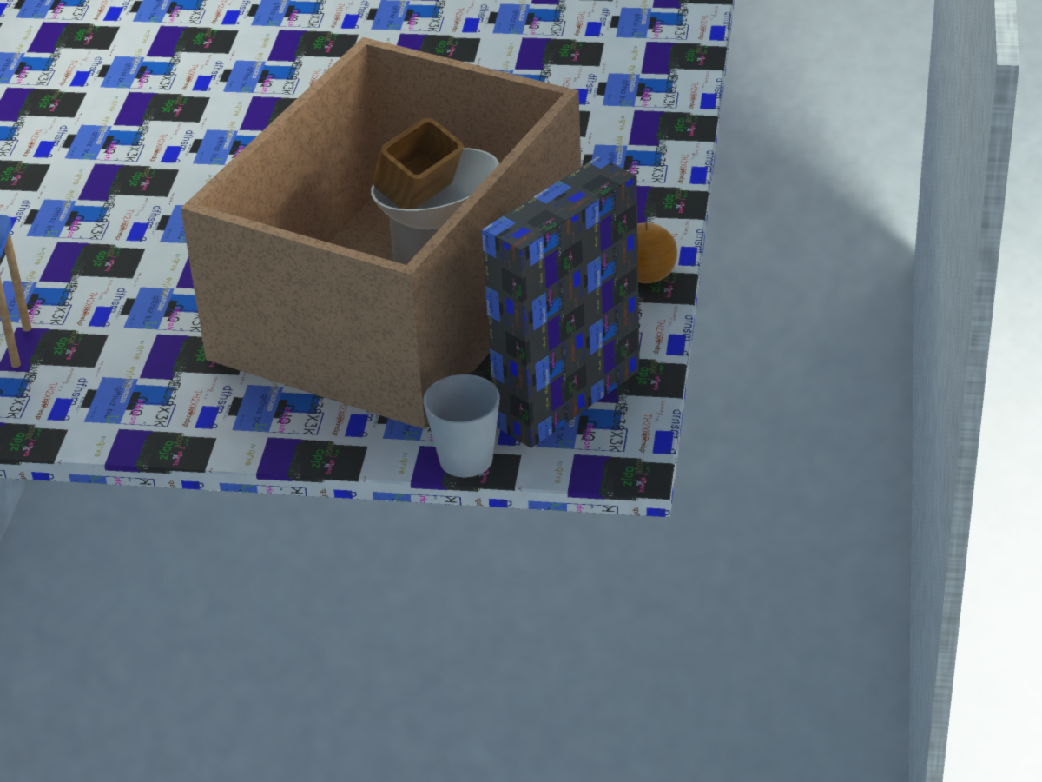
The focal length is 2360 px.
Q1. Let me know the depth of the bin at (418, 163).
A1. 9.3 feet.

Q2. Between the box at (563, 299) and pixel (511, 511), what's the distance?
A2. 4.0 feet.

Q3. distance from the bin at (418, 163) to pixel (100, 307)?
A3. 1.4 feet.

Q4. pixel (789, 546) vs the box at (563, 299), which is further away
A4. Pixel (789, 546).

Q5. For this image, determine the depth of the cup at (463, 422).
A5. 8.4 feet.

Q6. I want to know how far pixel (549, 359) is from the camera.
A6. 8.5 feet.

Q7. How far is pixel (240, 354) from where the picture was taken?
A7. 9.1 feet.

